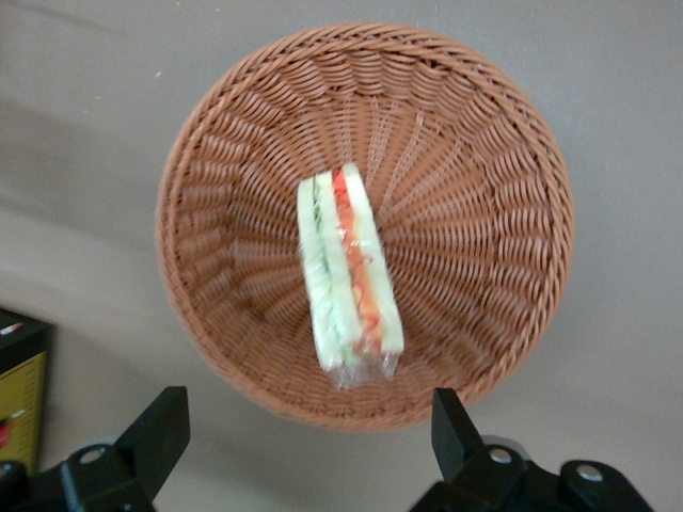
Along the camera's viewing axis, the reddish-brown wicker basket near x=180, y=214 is 30.6 cm out.
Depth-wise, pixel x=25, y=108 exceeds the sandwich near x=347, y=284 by 9.6 cm.
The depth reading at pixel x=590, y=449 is 37.0 cm.
